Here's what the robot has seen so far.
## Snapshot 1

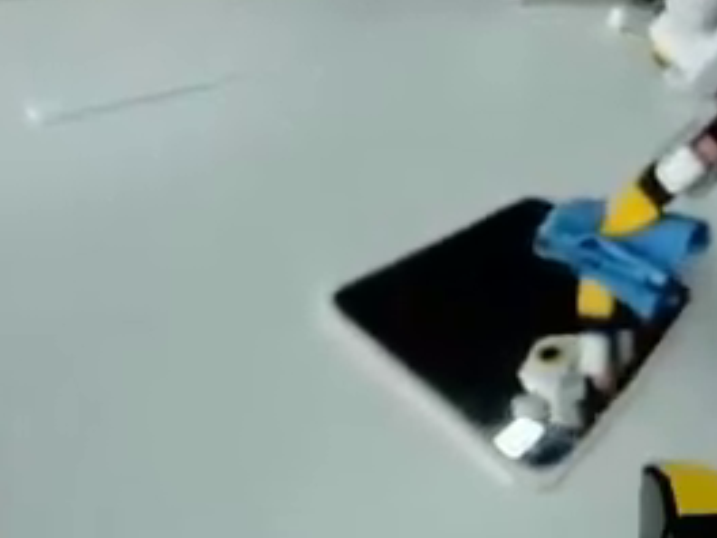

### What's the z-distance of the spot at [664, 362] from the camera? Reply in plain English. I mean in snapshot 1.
The distance between the lens and the spot at [664, 362] is 329 mm.

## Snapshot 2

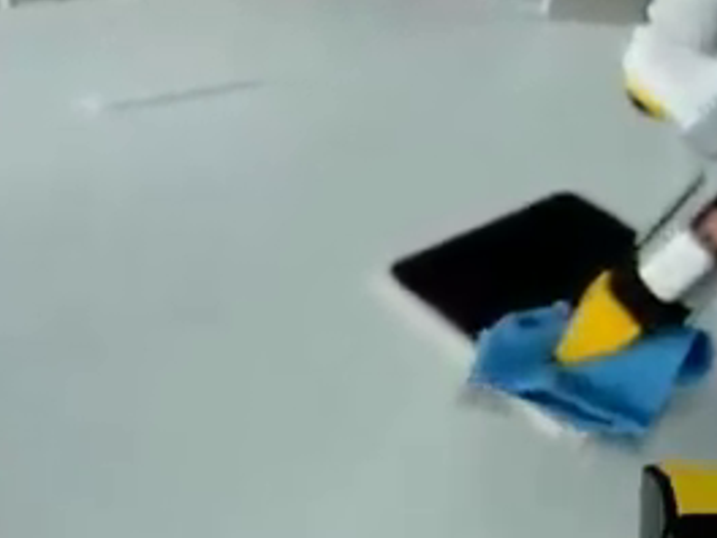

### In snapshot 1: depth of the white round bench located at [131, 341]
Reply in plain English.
The depth at the white round bench located at [131, 341] is 288 mm.

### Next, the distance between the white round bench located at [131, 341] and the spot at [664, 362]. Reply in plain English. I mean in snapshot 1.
The vector from the white round bench located at [131, 341] to the spot at [664, 362] has a length of 317 mm.

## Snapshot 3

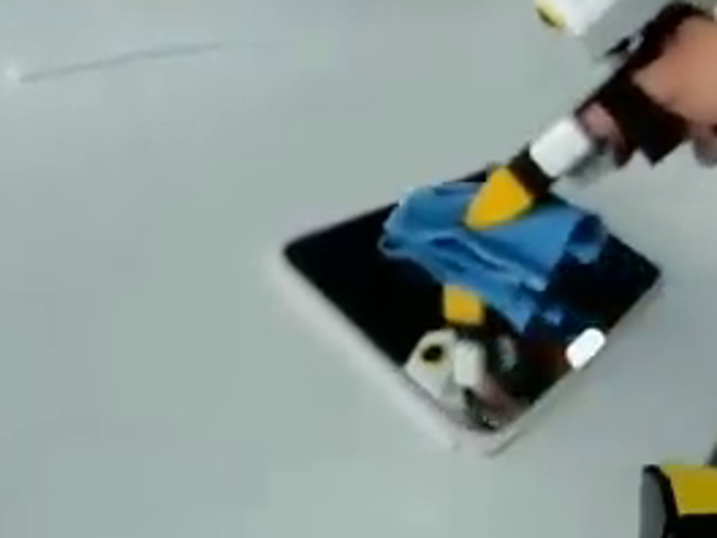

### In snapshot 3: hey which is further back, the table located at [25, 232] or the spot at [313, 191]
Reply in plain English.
Measured from the camera, the farther of the table located at [25, 232] and the spot at [313, 191] is the spot at [313, 191].

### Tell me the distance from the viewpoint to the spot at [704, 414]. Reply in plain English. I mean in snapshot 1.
Seen from the camera, the spot at [704, 414] lies at a depth of 297 mm.

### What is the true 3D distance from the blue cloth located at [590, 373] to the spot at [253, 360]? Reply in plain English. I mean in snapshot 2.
The spot at [253, 360] lies at a distance from the blue cloth located at [590, 373] of about 172 mm.

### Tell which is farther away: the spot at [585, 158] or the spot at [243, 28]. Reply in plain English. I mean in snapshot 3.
Of the spot at [585, 158] and the spot at [243, 28], the more remote from the camera is the spot at [243, 28].

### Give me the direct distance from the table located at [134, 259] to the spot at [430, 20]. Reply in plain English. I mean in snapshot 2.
distance from the table located at [134, 259] to the spot at [430, 20] is roughly 901 mm

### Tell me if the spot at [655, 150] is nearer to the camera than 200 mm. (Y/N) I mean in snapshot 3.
N

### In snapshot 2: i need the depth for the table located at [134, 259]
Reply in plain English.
The table located at [134, 259] appears at a camera distance of 339 mm.

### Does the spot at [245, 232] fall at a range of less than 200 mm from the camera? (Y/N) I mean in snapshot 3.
N

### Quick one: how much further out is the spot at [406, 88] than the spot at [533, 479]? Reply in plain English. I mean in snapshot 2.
Relative to the camera, the spot at [406, 88] is deeper than the spot at [533, 479] by 417 mm.

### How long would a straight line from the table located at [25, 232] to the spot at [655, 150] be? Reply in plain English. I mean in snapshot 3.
Measured in 3D, the distance from the table located at [25, 232] to the spot at [655, 150] is 349 mm.

